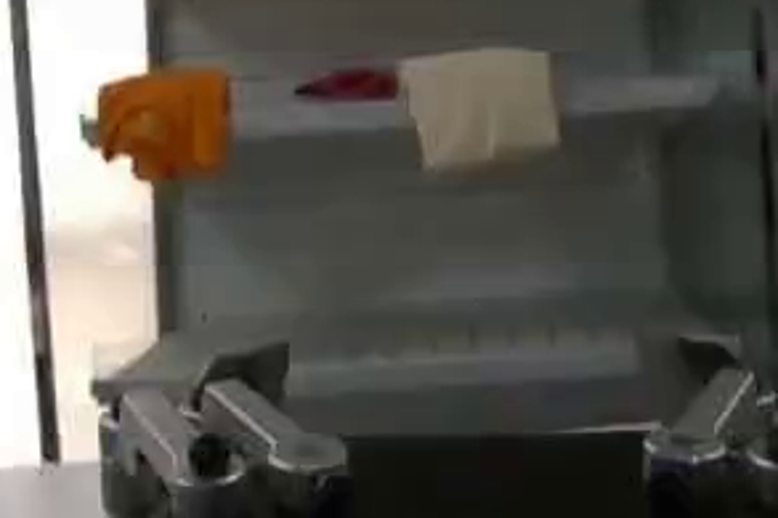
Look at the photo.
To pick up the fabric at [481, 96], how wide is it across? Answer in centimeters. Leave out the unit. 19.2
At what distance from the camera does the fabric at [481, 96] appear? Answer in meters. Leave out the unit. 1.205
